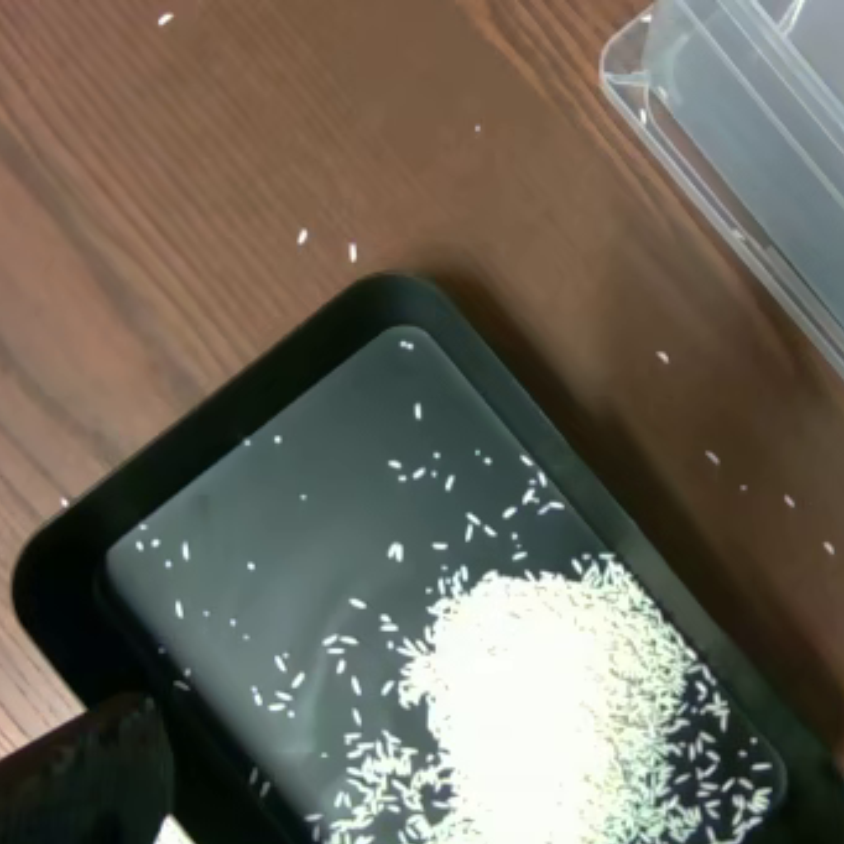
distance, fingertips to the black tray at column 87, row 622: 26.9 cm
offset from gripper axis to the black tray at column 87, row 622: left by 16.5 cm; down by 12.3 cm
